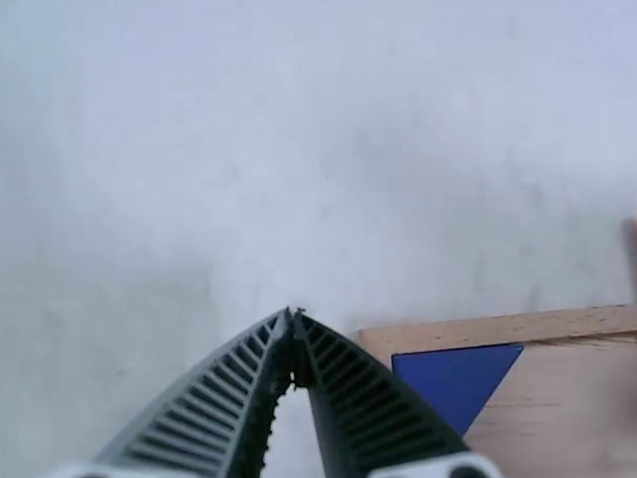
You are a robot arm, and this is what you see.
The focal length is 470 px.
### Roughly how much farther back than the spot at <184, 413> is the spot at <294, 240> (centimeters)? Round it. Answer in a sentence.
The spot at <294, 240> sits 9 cm further back.

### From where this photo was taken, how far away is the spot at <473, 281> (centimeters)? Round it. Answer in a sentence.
It's roughly 18 cm from the lens.

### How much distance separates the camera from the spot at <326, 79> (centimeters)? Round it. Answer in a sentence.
The camera is 19 cm from the spot at <326, 79>.

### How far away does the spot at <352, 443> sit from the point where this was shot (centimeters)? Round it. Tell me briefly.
Roughly 8 cm from the viewpoint.

